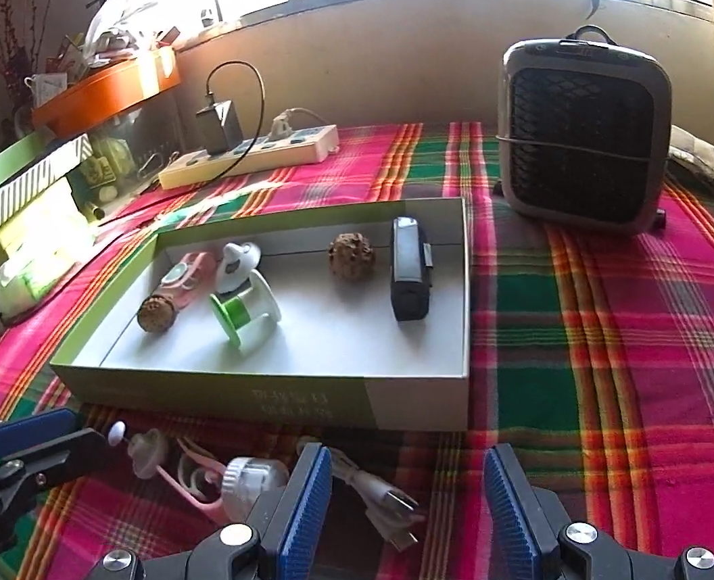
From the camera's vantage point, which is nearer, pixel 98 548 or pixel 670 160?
pixel 98 548

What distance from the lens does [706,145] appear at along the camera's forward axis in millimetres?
299

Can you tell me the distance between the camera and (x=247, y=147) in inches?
19.62

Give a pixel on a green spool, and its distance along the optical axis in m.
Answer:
[238, 309], 0.221 m

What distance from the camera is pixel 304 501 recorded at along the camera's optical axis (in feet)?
0.285

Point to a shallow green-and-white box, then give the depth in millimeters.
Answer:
[272, 391], 163 millimeters

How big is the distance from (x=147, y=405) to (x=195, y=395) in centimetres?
4.4

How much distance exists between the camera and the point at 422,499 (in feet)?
0.462

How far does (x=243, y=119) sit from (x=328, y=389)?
25.20 inches

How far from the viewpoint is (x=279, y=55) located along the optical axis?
0.591 m

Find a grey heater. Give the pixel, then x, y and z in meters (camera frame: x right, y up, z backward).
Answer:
(581, 132), at (0.134, 0.103, -0.219)

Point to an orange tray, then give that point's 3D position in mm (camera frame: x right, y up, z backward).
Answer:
(102, 91), at (-388, 311, -491)

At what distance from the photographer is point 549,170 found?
0.246 meters

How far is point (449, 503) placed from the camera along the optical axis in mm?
137

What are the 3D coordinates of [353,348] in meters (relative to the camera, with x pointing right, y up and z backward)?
(-0.002, -0.030, -0.211)

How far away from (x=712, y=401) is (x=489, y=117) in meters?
0.518

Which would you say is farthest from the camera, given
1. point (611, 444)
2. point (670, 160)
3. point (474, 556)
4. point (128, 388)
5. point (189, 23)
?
point (189, 23)

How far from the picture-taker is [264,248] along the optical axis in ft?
0.983

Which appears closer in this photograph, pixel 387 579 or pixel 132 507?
pixel 387 579

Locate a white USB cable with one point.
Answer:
[380, 495]

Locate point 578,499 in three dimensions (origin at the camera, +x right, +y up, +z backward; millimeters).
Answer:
(82, -76, -125)

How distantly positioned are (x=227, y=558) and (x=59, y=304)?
0.401 m
